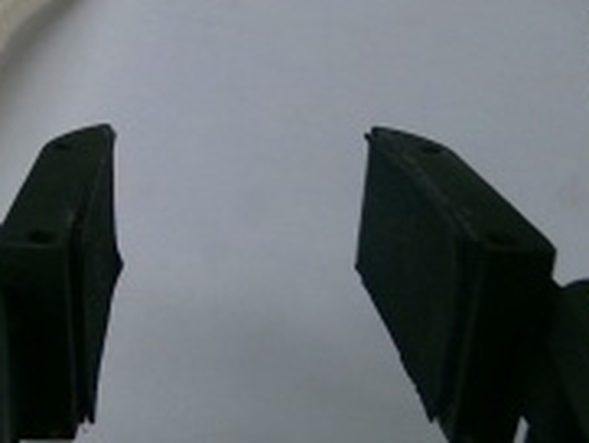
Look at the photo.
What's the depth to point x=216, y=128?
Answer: 0.217 m
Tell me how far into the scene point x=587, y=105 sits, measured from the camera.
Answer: 0.215 m
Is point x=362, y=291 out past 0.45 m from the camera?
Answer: no
